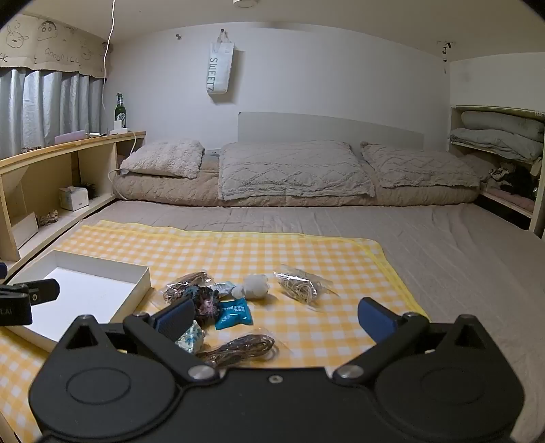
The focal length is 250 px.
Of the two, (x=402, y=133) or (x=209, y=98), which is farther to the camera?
(x=402, y=133)

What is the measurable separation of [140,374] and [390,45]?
5.761 feet

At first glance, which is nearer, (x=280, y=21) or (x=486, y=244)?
(x=486, y=244)

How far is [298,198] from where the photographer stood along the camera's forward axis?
106.5cm

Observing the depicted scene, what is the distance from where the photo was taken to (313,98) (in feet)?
4.121

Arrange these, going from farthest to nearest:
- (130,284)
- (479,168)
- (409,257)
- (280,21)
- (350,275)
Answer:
(479,168) → (280,21) → (409,257) → (350,275) → (130,284)

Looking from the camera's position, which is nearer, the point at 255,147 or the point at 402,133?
the point at 255,147

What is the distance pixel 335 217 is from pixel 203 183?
1.882 ft

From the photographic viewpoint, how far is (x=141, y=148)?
3.496 feet

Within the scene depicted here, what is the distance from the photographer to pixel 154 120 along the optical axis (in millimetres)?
1230

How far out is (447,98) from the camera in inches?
49.12

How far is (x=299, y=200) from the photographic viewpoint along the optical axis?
106.7 cm

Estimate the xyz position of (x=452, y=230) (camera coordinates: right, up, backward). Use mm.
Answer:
(692, 27, -849)

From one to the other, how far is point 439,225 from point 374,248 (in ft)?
1.385

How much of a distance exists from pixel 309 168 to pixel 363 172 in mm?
258

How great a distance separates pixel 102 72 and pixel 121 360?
5.631 ft

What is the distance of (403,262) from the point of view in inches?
25.57

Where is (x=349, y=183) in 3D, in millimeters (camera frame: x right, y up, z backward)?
(310, 235, -1083)

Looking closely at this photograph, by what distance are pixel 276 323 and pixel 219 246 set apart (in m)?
0.347

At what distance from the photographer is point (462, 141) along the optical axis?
1.211 m

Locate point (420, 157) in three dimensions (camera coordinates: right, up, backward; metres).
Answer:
(0.770, 0.432, -1.190)

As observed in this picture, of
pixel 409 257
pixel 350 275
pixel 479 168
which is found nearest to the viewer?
pixel 350 275

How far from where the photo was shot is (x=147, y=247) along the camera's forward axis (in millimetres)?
668
